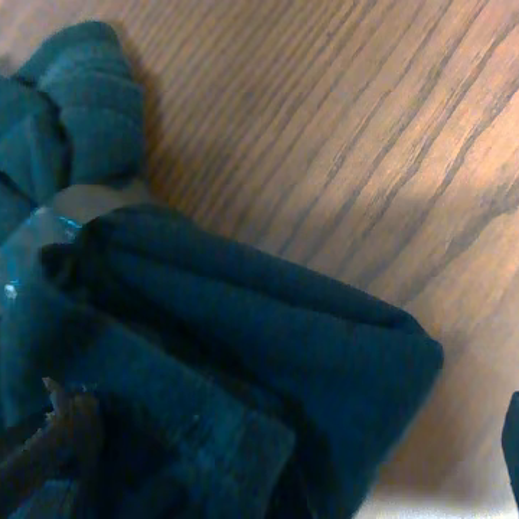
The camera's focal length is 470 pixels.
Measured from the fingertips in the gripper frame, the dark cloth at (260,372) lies 0.4 inches to the left, 0.1 inches up and 0.6 inches forward.
